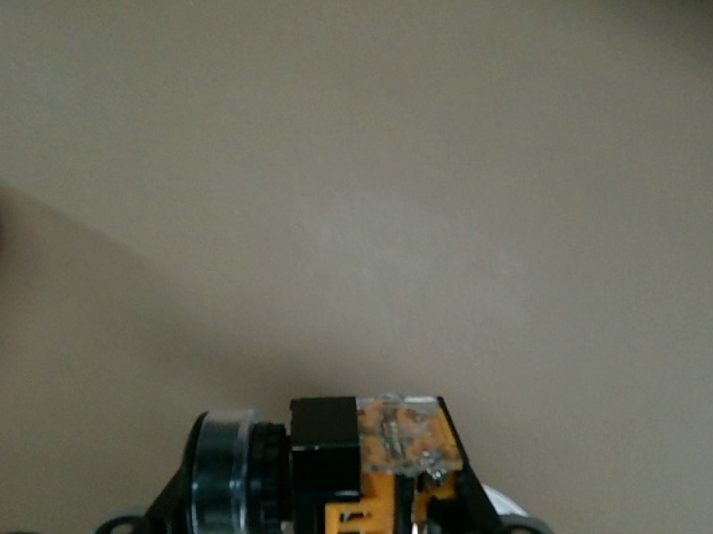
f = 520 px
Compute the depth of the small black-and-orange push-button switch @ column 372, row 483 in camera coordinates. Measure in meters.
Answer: about 0.117m
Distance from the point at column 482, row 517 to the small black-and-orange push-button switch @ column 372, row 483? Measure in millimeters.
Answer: about 27mm
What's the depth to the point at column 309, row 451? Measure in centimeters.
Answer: about 11.8cm
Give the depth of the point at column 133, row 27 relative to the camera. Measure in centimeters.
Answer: about 40.0cm
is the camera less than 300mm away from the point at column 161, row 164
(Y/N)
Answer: N
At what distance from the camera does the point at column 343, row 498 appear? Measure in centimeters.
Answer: about 11.6cm
